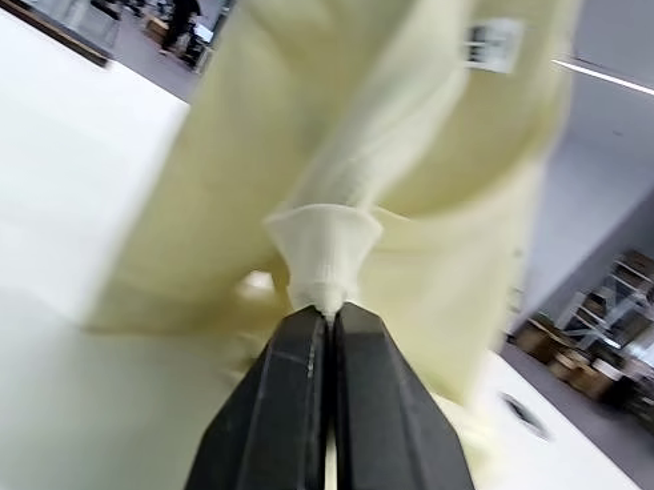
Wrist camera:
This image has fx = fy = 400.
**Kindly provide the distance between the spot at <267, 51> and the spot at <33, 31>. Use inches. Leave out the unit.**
20.2

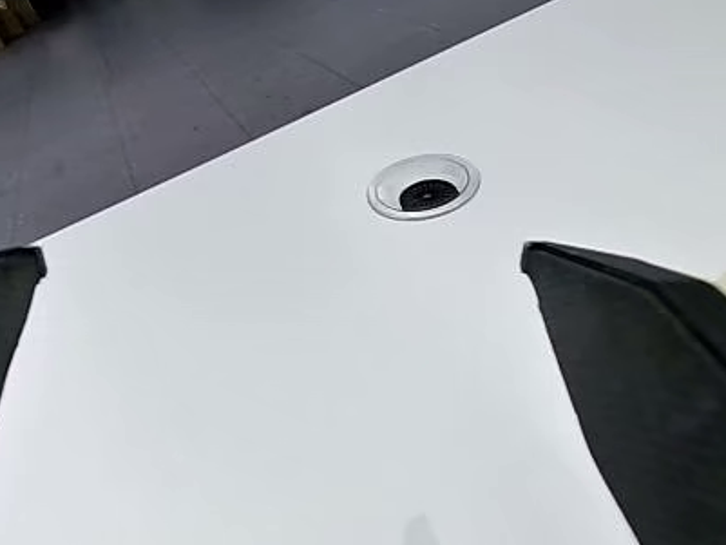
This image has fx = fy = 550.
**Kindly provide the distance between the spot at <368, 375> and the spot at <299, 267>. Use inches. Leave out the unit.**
3.8

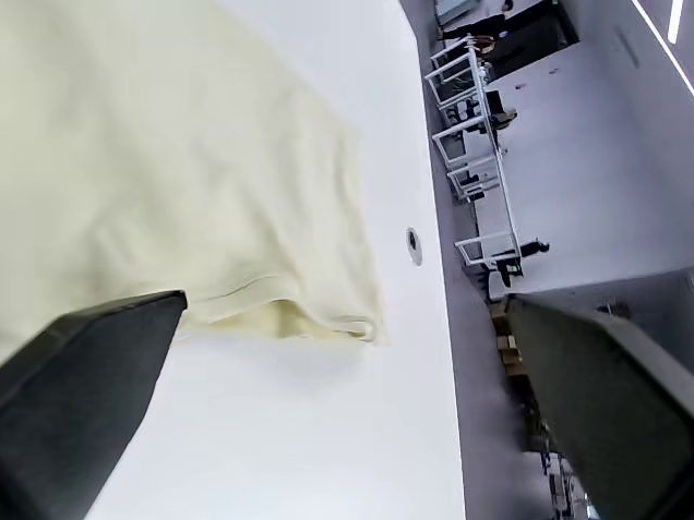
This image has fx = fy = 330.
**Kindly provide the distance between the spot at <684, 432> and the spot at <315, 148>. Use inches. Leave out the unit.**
12.5

